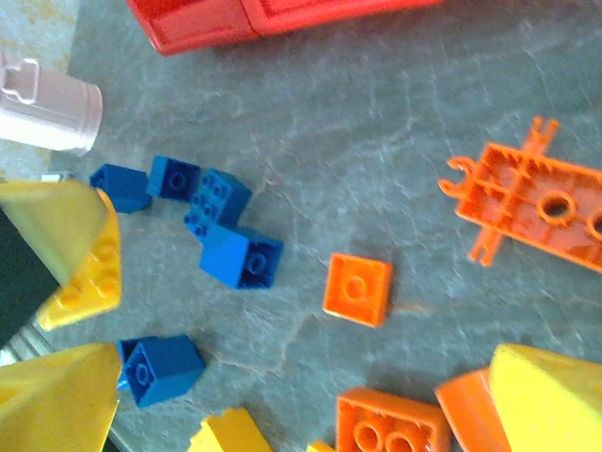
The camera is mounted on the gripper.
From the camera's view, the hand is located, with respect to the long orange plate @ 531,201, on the left.
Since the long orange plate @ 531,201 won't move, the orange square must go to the right in the image to meet it.
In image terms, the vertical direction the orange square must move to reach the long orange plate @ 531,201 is up.
